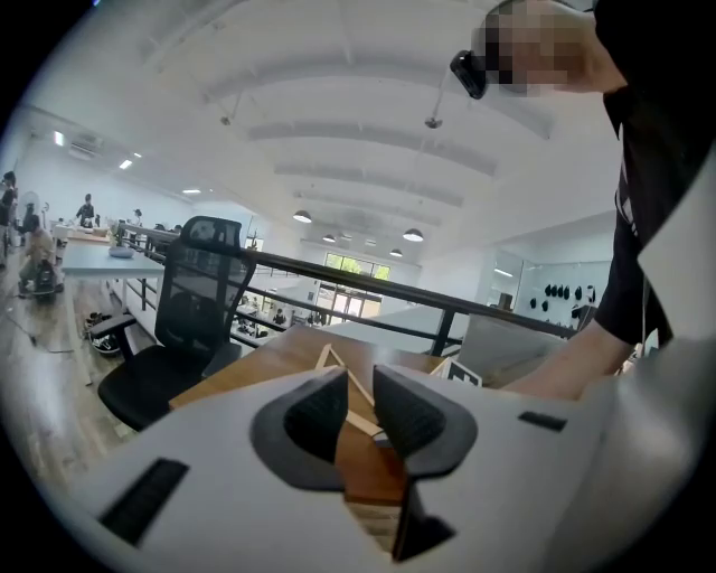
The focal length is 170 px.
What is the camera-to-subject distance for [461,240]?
3.820m

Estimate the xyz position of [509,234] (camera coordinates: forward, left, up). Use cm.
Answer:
(212.7, -246.3, 80.1)

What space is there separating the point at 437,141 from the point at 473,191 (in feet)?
5.613

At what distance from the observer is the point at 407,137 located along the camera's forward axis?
250.7 centimetres

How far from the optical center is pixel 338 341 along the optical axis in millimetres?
686

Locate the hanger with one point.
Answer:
[336,365]

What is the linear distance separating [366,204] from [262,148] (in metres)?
3.488

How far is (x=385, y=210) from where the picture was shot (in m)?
5.258

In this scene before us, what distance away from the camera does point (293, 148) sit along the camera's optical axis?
3.326m

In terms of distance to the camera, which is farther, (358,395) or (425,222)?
(425,222)

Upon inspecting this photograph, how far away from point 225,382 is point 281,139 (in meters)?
4.721

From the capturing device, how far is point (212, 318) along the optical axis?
637 millimetres

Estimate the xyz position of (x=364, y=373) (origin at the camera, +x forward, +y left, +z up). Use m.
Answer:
(0.497, -0.019, -0.286)

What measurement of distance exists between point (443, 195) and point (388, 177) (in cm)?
155.1

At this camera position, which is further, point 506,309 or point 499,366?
point 506,309

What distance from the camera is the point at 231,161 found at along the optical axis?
2.974 meters

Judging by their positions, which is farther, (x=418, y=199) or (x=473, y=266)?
(x=418, y=199)

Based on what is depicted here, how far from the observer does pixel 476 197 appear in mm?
3247
